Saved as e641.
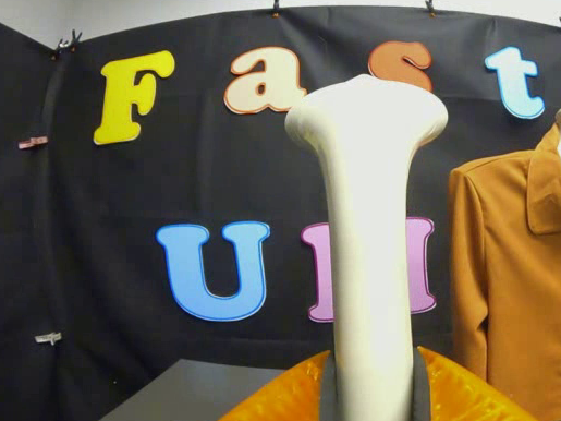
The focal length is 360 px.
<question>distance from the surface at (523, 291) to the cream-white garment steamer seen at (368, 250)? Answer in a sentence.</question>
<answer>A straight line from the surface at (523, 291) to the cream-white garment steamer seen at (368, 250) would be 36 cm long.</answer>
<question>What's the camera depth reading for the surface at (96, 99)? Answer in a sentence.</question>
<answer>The surface at (96, 99) appears at a camera distance of 100 cm.</answer>
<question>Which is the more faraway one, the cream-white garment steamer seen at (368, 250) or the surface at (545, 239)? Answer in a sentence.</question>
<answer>Depth comparison of the cream-white garment steamer seen at (368, 250) and the surface at (545, 239): the farther is the surface at (545, 239).</answer>
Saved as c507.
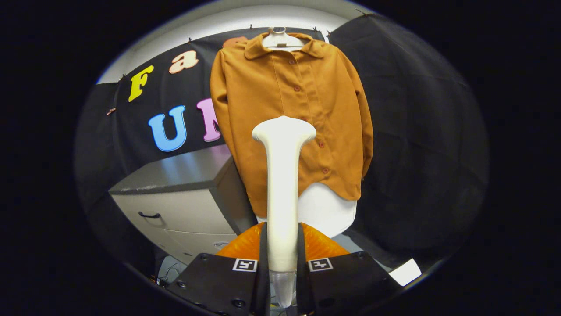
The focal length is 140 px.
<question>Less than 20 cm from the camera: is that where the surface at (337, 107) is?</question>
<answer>no</answer>
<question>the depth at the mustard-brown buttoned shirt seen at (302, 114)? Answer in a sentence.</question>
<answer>By my estimate, the mustard-brown buttoned shirt seen at (302, 114) is 34 cm from the camera.</answer>
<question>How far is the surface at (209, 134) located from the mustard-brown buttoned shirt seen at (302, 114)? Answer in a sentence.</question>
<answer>Between the surface at (209, 134) and the mustard-brown buttoned shirt seen at (302, 114), the distance is 70 cm.</answer>
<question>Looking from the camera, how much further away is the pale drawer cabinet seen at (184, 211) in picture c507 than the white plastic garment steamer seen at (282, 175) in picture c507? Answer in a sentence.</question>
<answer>The pale drawer cabinet seen at (184, 211) in picture c507 sits deeper in the scene than the white plastic garment steamer seen at (282, 175) in picture c507, by 12 cm.</answer>
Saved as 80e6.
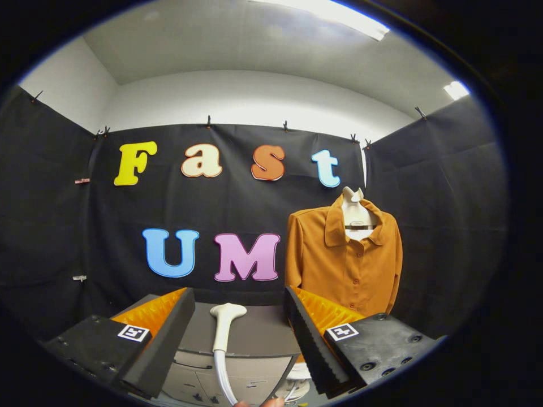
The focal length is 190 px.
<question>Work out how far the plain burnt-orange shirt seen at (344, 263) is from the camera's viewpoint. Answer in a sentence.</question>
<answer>The plain burnt-orange shirt seen at (344, 263) appears at a camera distance of 47 cm.</answer>
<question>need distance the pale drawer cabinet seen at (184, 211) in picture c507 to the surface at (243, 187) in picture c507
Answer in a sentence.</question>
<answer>The distance from the pale drawer cabinet seen at (184, 211) in picture c507 to the surface at (243, 187) in picture c507 is 19 cm.</answer>
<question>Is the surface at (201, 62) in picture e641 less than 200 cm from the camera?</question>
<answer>yes</answer>
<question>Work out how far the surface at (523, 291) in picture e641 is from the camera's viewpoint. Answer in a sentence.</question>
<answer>Looking through the camera, the surface at (523, 291) in picture e641 is about 35 cm away.</answer>
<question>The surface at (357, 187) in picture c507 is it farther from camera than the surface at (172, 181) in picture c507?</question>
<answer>yes</answer>
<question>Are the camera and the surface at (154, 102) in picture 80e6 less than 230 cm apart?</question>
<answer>yes</answer>
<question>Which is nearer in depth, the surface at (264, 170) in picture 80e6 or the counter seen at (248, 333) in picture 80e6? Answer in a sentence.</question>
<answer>Of the counter seen at (248, 333) in picture 80e6 and the surface at (264, 170) in picture 80e6, the one nearer the lens is the counter seen at (248, 333) in picture 80e6.</answer>
